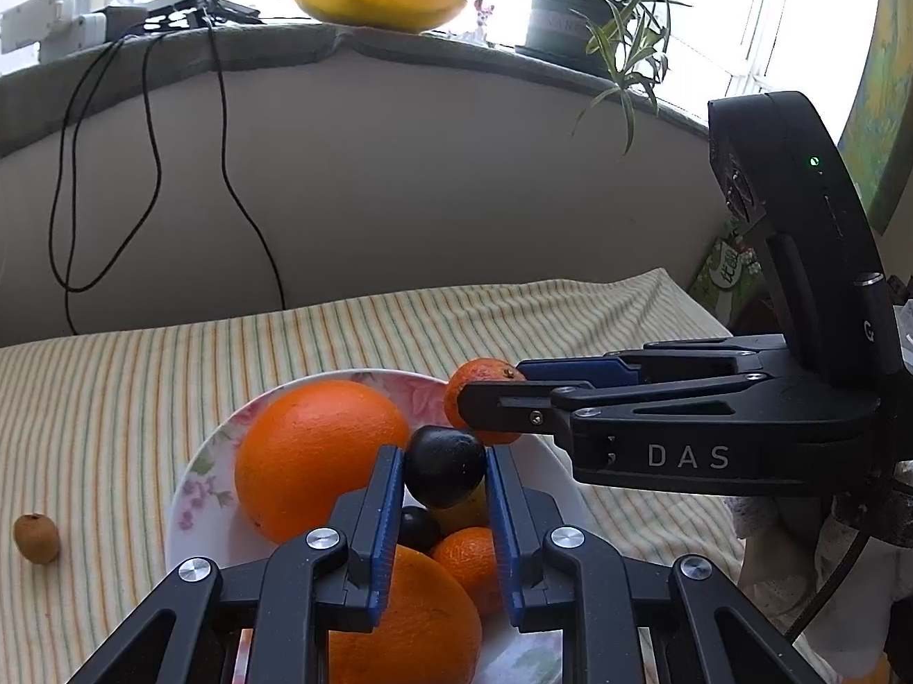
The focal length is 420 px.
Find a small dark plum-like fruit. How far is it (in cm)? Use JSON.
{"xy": [443, 463], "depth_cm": 11.3}
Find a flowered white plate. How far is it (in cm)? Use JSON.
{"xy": [520, 667], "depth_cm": 12.5}
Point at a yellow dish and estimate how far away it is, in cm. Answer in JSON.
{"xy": [384, 0], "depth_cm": 28.0}
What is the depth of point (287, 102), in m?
0.31
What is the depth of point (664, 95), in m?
1.26
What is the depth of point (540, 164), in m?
0.46
